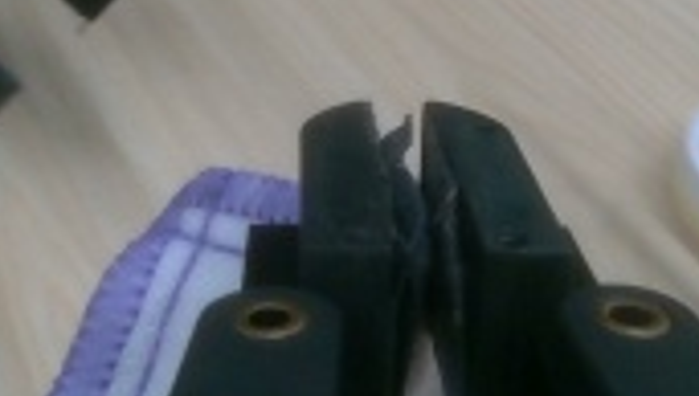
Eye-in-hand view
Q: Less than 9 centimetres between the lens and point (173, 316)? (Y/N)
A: N
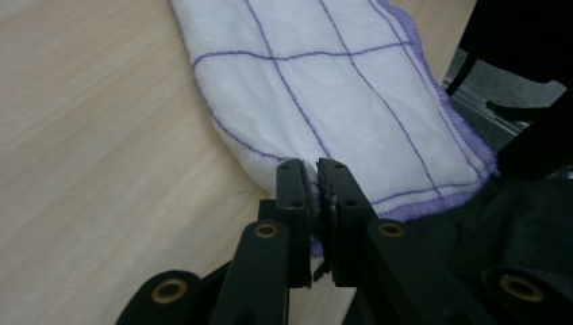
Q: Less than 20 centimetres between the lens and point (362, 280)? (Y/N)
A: Y
